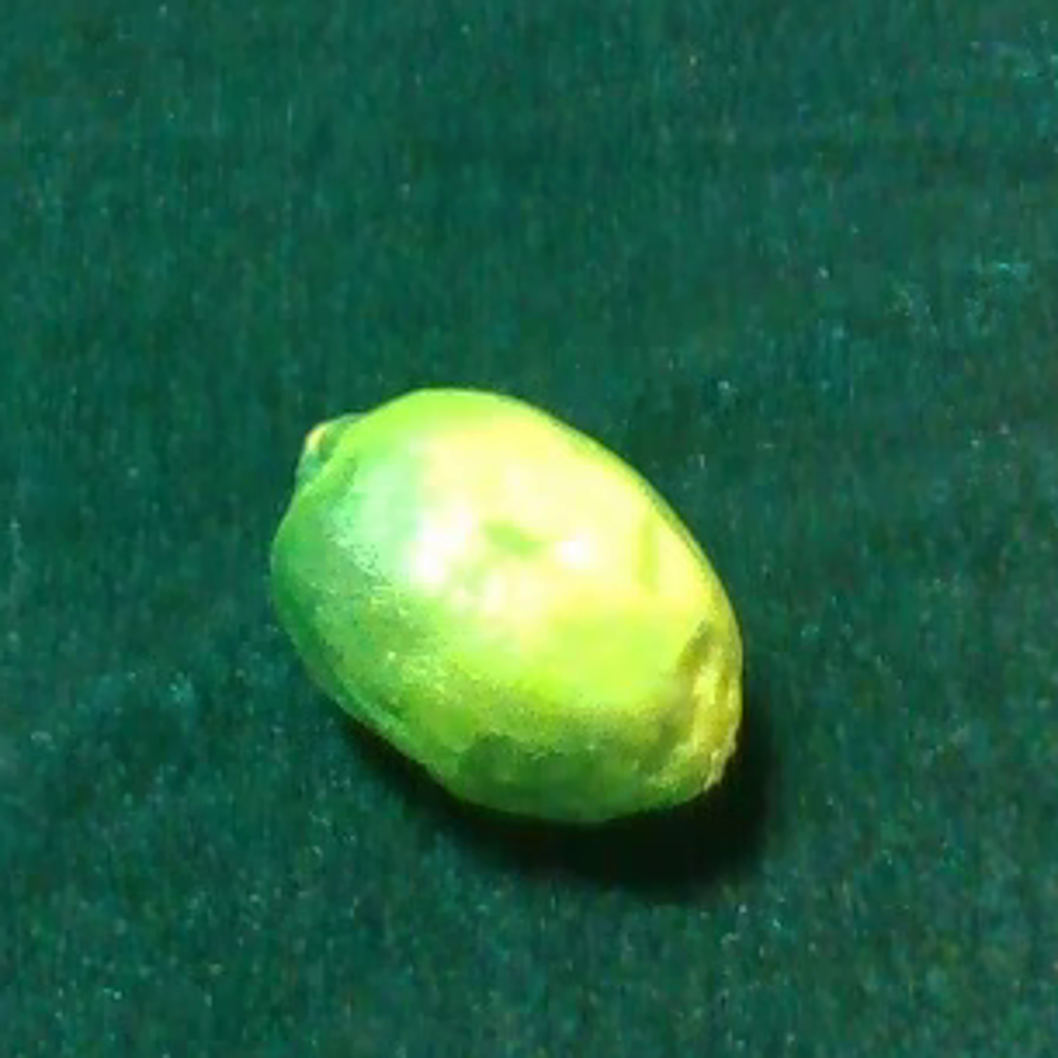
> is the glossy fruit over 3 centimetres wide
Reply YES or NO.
YES
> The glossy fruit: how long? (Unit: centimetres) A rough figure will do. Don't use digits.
nine centimetres
